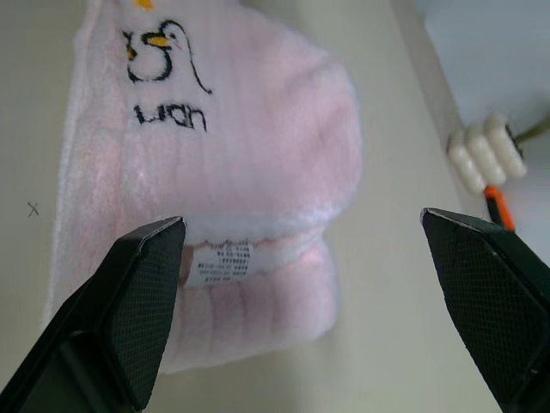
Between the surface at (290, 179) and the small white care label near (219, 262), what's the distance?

5.0 cm

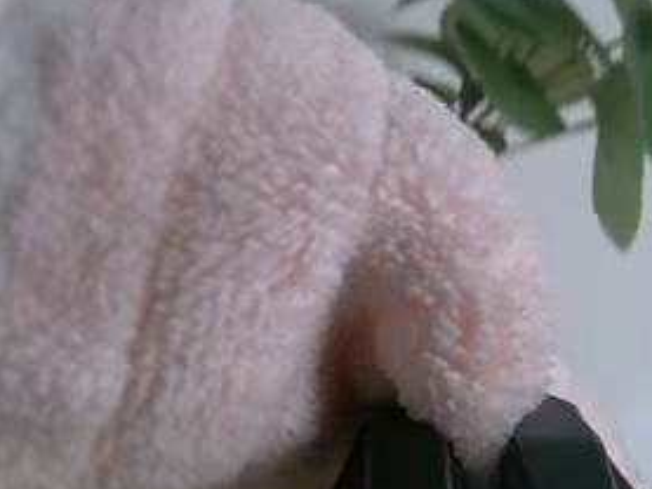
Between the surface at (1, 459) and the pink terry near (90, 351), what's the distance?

1.1 cm

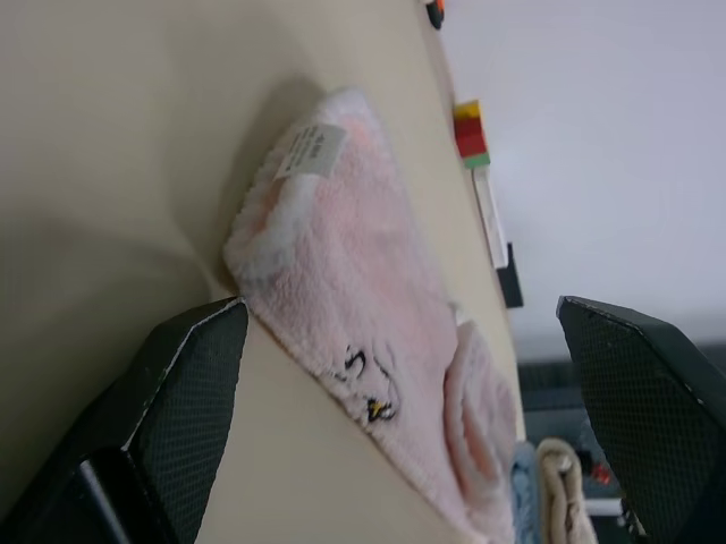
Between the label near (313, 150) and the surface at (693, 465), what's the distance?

10.1 cm

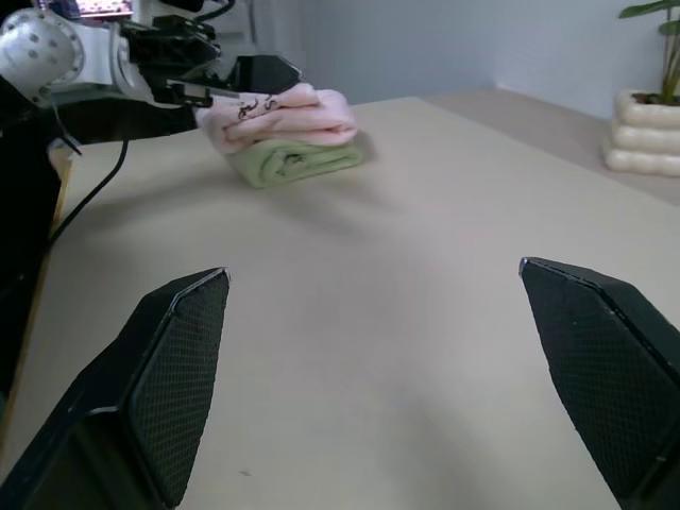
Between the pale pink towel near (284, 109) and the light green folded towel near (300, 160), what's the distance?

6.0 cm

